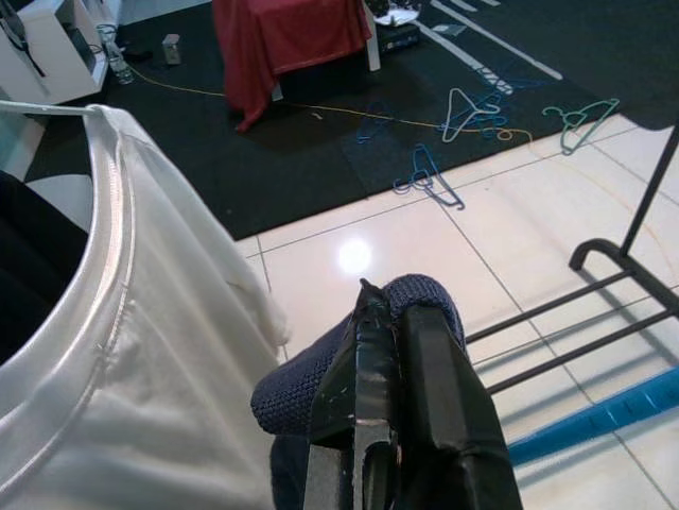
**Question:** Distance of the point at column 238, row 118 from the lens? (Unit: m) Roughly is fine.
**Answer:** 1.58 m.

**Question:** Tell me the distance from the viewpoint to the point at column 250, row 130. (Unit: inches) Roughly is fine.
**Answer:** 60 in.

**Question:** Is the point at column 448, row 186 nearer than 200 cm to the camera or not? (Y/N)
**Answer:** Y.

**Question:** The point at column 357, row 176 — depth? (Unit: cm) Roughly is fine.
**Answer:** 128 cm.

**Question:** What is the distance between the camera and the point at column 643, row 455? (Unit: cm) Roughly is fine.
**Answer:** 74 cm.

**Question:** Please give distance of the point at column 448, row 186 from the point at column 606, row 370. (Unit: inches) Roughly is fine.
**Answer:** 24 in.

